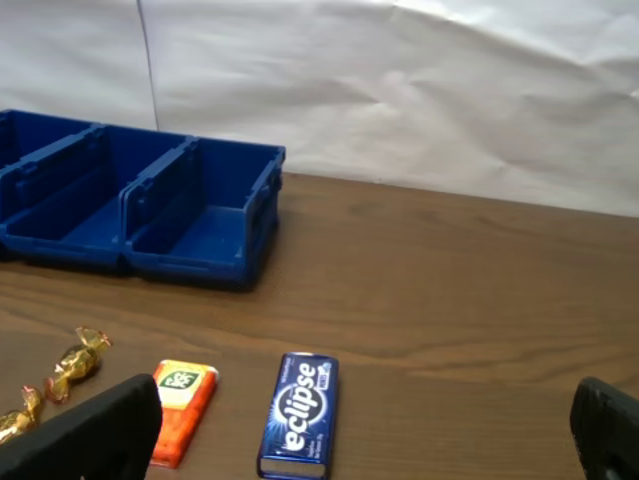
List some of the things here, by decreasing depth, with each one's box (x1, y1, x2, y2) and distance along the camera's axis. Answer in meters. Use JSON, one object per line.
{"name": "blue plastic bin", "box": [122, 137, 285, 284], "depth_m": 0.487}
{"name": "gold wrapped candy", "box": [45, 327, 112, 404], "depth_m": 0.277}
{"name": "blue eclipse gum pack", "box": [257, 353, 338, 480], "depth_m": 0.236}

